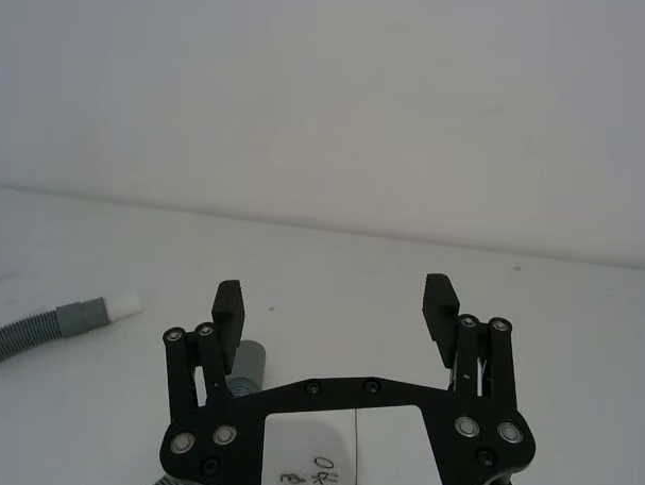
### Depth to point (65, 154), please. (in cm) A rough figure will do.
Around 52 cm.

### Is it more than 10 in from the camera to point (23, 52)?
Yes.

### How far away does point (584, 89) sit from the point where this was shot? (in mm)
Around 387 mm.

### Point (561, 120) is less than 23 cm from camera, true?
No.

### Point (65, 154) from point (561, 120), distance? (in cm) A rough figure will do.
Around 57 cm.

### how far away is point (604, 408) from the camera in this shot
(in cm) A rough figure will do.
Around 31 cm.

